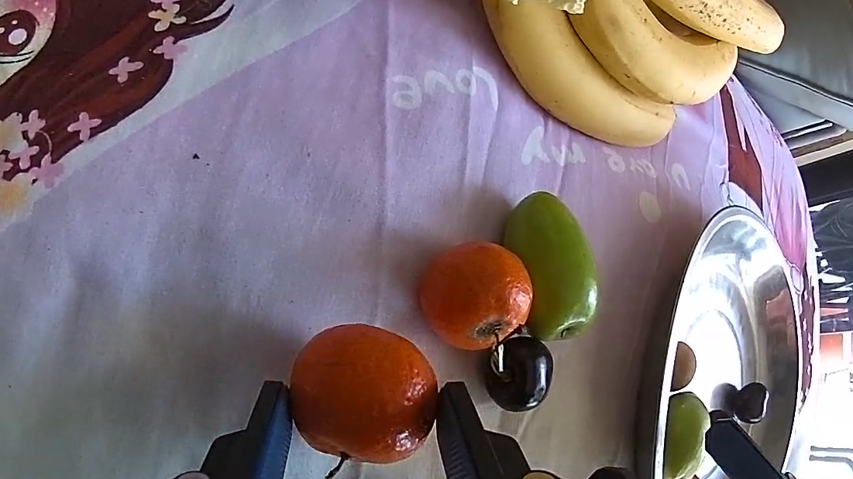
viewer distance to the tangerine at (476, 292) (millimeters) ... 146
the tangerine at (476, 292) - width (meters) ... 0.037
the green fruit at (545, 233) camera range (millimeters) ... 166
